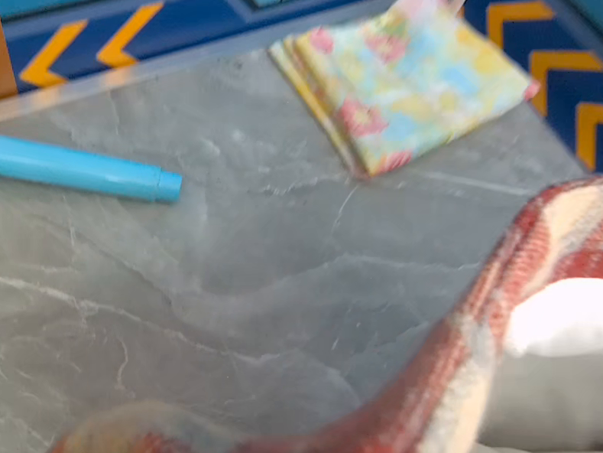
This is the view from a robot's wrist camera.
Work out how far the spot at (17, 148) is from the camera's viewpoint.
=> 402 mm
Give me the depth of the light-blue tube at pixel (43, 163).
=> 409 mm
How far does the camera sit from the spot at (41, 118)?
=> 462 mm
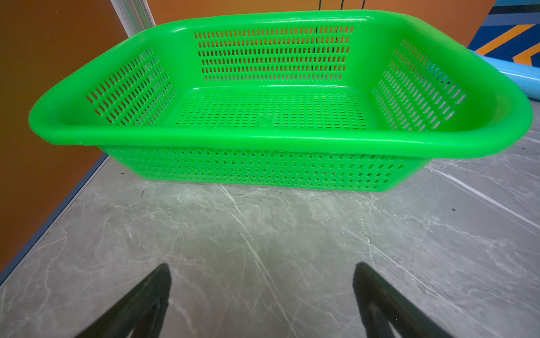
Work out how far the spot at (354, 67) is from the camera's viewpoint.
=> 294 mm
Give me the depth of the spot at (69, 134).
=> 129 mm
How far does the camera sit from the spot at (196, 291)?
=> 151 mm
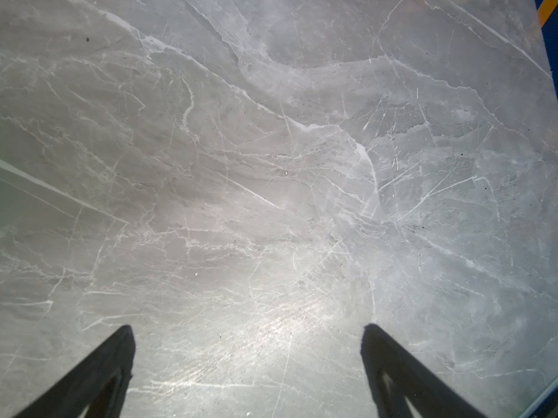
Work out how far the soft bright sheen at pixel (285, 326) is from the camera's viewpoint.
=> 217 mm
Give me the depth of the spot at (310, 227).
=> 229 mm
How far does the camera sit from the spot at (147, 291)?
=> 170 mm
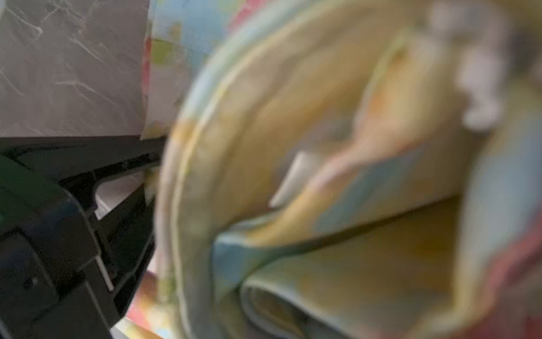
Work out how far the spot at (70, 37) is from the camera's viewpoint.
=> 218 mm
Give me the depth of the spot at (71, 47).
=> 218 mm
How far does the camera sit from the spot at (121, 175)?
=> 149 mm
